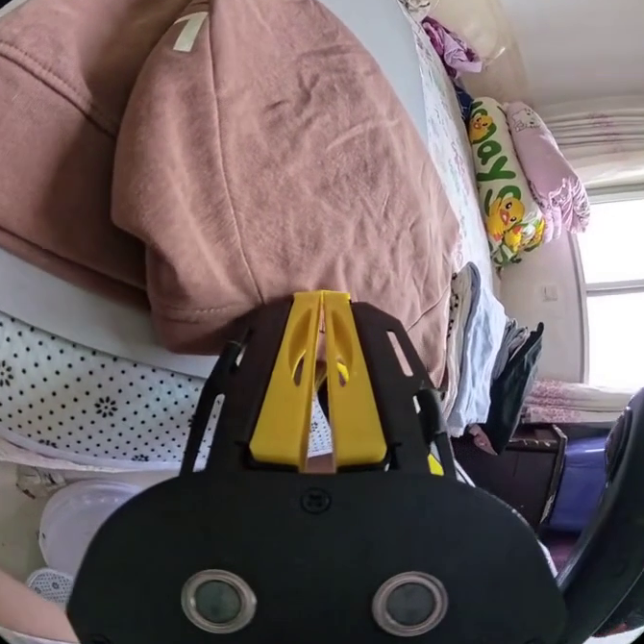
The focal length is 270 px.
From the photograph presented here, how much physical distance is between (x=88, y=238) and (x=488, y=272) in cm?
149.3

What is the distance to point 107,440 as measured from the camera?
108 mm

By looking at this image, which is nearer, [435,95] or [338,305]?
[338,305]

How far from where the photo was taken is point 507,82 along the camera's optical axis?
1.288 m

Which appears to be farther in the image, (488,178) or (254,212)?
(488,178)

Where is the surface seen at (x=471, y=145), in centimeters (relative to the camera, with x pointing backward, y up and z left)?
(-122.5, 101.5, -89.6)

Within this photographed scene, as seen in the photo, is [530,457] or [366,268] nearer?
[366,268]

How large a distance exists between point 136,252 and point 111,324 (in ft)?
0.118

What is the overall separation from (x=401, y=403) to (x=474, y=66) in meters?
2.199

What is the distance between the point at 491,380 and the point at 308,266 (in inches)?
35.59

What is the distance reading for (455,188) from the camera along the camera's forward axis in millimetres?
691

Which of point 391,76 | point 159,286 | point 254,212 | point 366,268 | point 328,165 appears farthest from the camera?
point 391,76

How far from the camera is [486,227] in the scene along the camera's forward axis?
125.5cm

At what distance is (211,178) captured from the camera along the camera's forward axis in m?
0.115

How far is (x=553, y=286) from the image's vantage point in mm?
1357

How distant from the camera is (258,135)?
141mm

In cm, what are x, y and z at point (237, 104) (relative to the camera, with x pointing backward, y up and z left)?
(-12.2, 12.8, 5.1)

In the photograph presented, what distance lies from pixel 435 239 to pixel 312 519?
402mm

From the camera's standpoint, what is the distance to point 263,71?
0.140m

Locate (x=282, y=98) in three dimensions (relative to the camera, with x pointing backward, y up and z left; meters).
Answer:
(-0.155, 0.164, 0.030)

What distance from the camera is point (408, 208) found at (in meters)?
0.274

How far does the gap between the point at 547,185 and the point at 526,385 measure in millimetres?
951

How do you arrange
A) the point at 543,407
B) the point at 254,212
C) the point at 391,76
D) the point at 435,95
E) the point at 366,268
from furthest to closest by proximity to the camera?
the point at 543,407
the point at 435,95
the point at 391,76
the point at 366,268
the point at 254,212
